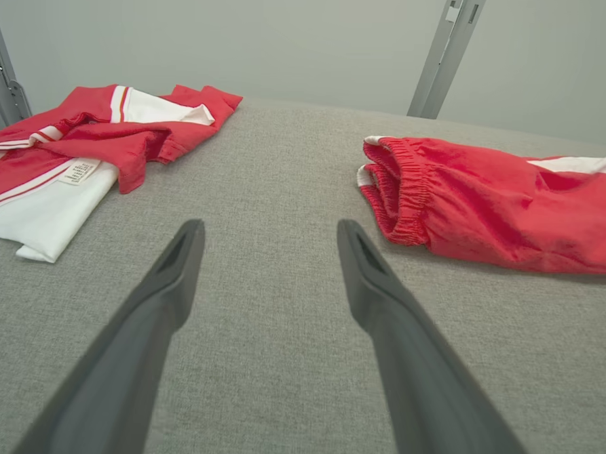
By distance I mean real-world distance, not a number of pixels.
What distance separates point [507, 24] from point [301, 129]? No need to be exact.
59 cm
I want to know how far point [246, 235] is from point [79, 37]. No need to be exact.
76 cm
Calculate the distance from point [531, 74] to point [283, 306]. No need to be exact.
84 cm
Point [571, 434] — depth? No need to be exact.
20 cm
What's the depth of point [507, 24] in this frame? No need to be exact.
69 cm
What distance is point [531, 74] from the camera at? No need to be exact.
76 cm
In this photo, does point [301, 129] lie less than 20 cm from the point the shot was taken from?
nope
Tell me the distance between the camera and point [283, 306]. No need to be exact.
22 cm
